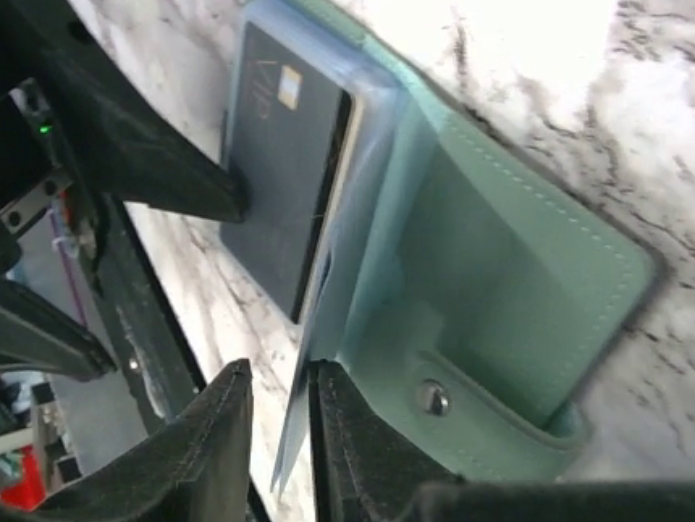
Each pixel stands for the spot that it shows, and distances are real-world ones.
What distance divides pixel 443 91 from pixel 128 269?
0.322 m

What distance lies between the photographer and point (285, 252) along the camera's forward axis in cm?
21.1

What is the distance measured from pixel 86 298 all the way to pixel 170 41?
1.046 feet

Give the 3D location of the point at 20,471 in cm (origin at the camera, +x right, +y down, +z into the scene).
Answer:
(-112.8, 72.3, 207.4)

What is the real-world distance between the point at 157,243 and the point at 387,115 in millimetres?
234

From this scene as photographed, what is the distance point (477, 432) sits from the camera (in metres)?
0.155

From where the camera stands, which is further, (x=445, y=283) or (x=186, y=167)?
(x=186, y=167)

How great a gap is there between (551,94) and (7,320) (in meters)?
0.149

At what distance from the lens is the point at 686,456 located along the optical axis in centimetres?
12.8

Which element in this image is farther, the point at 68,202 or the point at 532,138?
the point at 68,202

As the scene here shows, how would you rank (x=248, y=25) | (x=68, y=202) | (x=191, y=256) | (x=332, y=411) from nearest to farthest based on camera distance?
1. (x=332, y=411)
2. (x=248, y=25)
3. (x=191, y=256)
4. (x=68, y=202)

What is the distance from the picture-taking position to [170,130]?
21.9cm

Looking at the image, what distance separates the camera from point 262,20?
0.623 ft

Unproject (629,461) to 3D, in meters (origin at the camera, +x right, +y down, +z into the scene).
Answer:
(0.061, 0.043, 0.138)

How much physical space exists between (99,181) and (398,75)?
139 mm

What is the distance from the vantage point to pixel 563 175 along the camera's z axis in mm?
138

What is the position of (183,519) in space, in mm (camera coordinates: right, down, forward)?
(-21, 33, 77)

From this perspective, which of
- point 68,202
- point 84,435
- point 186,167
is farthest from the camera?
point 84,435

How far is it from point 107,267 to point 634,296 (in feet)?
1.338

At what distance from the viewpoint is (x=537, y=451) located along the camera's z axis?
0.474 feet

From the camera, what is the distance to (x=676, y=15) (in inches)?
4.51

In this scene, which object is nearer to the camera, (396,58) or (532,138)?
(532,138)

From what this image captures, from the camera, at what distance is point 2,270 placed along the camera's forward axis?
0.730 feet
